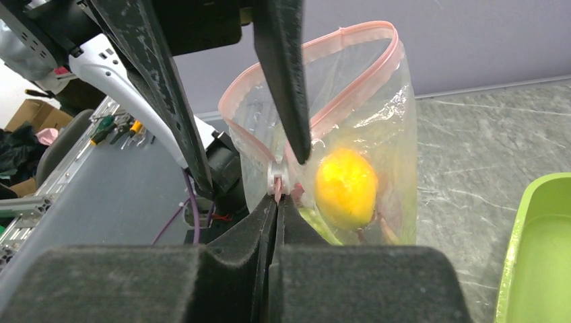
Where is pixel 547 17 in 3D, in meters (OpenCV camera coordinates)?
(0.472, -0.262, 0.533)

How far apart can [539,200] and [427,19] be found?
37.4 cm

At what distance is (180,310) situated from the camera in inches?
1.16

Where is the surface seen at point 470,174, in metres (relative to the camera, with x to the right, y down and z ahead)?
(0.291, 0.023, 0.469)

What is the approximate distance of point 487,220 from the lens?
0.413 m

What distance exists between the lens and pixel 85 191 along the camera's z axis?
2.165ft

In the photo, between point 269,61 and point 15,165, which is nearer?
point 269,61

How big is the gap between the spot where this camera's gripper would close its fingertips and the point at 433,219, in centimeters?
36.4

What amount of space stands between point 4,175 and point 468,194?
256.3 cm

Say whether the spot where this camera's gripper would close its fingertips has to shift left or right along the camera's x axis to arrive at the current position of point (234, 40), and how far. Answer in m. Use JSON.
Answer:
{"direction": "left", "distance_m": 0.024}

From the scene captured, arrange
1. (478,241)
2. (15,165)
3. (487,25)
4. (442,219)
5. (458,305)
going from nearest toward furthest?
(458,305) < (478,241) < (442,219) < (487,25) < (15,165)

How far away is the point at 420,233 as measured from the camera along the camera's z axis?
42.2 cm

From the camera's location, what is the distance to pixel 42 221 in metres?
0.626

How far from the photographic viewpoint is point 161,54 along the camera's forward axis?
0.099 meters

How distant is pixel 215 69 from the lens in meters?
0.676

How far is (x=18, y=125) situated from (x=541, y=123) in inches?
120.36

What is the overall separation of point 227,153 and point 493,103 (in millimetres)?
513

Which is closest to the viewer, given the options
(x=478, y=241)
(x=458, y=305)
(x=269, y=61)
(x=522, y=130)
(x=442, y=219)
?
(x=458, y=305)

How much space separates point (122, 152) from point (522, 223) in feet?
2.620

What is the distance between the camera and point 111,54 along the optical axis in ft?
1.220

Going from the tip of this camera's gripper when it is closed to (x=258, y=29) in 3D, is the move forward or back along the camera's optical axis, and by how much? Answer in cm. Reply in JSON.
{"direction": "back", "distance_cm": 2.3}

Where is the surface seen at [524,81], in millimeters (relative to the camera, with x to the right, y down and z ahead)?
(493, -166, 611)

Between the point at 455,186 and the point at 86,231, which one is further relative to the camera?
the point at 86,231

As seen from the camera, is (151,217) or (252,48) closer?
(151,217)

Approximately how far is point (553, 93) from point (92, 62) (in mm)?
763

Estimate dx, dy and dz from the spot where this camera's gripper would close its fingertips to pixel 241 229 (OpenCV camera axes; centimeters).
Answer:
(-1.0, 0.3, -5.6)

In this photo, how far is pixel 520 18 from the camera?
538 millimetres
